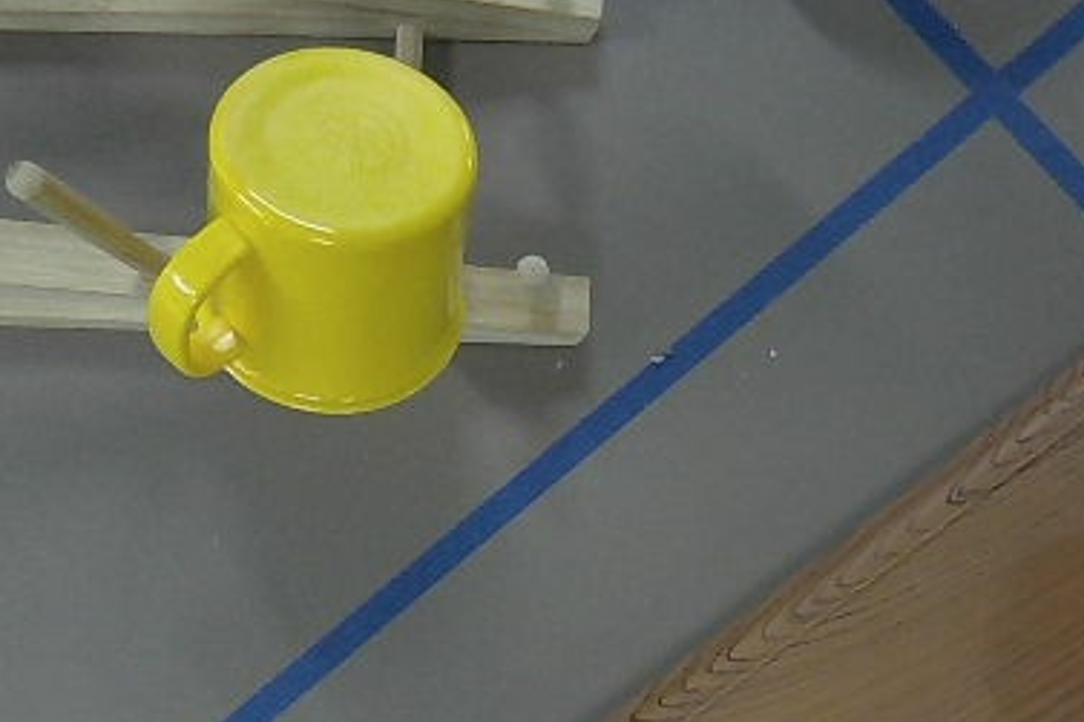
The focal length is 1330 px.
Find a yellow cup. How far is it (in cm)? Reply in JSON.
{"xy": [317, 286], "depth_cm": 32.6}
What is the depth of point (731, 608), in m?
0.409
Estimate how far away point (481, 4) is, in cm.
40.9
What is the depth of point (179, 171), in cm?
43.6
